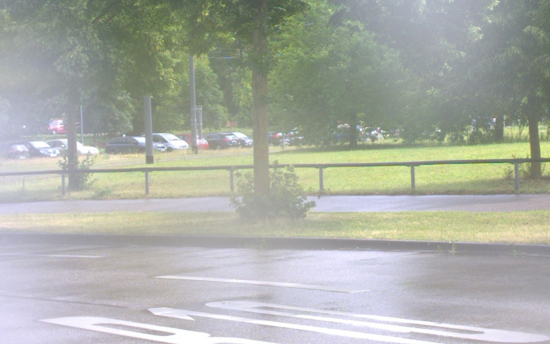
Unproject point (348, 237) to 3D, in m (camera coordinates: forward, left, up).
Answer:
(20.86, -1.02, -0.91)

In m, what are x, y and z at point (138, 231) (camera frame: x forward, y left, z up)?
(23.30, 2.14, -0.93)

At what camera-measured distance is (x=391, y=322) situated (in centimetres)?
1206

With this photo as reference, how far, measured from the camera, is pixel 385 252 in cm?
2014

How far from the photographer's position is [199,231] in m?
22.7

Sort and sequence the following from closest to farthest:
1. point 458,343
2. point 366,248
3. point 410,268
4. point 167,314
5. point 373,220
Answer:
point 458,343
point 167,314
point 410,268
point 366,248
point 373,220

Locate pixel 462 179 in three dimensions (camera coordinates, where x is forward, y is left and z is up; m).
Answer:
(32.86, -4.14, -0.16)

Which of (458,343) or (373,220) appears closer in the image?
(458,343)

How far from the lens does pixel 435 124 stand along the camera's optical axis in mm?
64062

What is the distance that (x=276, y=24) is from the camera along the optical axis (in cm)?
2458

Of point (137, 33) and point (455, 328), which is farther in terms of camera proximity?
point (137, 33)

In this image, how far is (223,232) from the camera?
2256 cm

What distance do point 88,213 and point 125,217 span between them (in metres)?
1.51

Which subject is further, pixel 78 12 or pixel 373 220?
pixel 78 12

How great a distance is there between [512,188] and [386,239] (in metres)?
10.1

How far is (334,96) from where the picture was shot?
2710 inches

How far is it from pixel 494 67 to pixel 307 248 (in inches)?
383

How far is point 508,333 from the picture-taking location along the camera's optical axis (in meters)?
11.3

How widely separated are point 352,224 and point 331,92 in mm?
46116

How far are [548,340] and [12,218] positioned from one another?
1936cm

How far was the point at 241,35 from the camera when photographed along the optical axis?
2688cm

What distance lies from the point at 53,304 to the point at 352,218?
11.1m

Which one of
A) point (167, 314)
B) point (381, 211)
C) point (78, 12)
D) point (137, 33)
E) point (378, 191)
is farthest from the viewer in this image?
point (137, 33)
